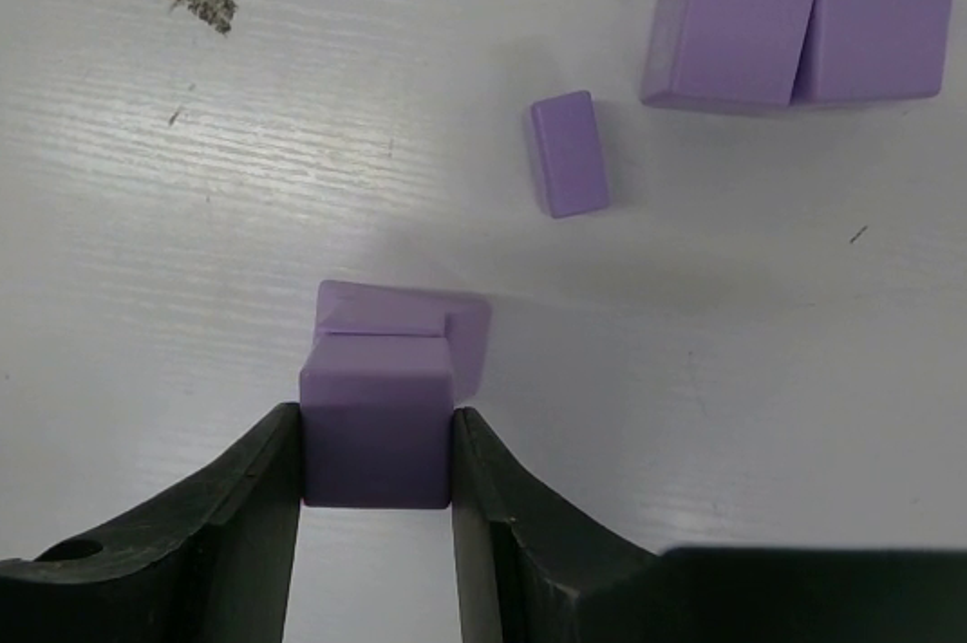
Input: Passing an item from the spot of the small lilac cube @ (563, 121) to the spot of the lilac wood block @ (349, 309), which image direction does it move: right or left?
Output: left
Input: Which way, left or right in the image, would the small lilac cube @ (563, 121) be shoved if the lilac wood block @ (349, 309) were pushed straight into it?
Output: right
